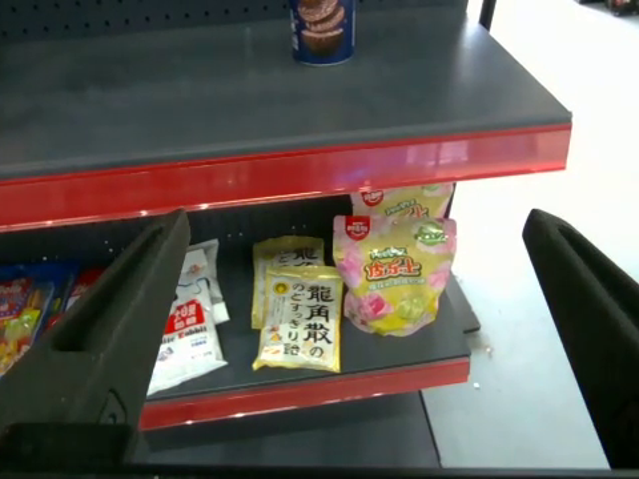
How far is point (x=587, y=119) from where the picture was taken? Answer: Looks like 212.1 centimetres.
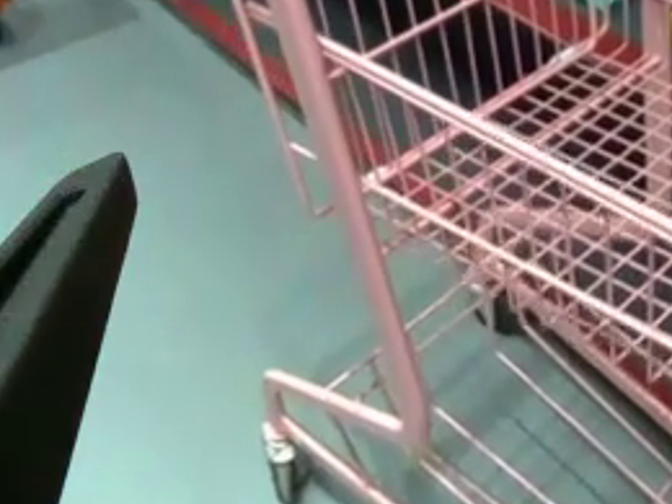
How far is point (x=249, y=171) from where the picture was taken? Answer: Looks like 156.3 centimetres.
